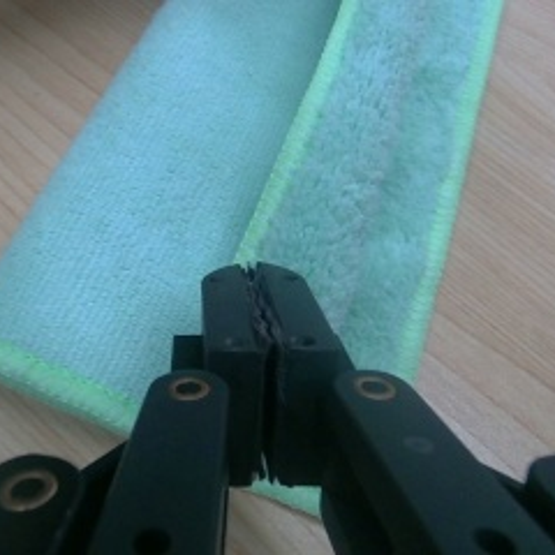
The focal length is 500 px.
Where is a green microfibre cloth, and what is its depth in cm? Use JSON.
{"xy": [262, 95], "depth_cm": 17.7}
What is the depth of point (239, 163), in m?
0.166
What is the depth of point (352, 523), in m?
0.067
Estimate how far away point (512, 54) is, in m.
0.183
